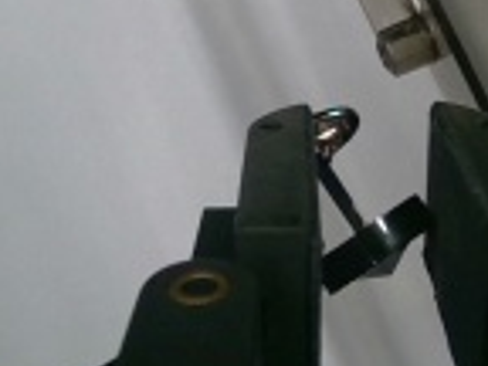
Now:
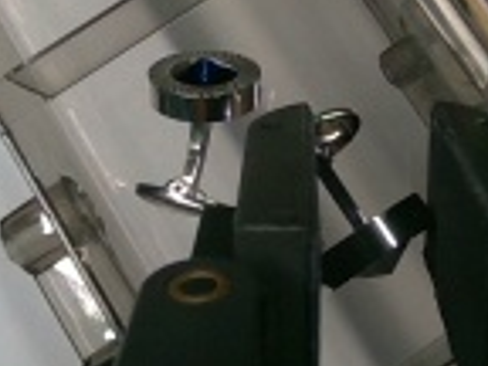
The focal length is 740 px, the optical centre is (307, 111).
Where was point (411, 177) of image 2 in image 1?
out of view
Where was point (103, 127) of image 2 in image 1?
out of view
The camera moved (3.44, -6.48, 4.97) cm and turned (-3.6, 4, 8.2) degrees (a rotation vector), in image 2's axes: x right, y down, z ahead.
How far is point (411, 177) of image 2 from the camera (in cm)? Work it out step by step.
In image 1: out of view, so can't triangulate
Depth: about 19.6 cm
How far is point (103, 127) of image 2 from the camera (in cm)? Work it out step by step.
In image 1: out of view, so can't triangulate
Depth: about 19.8 cm
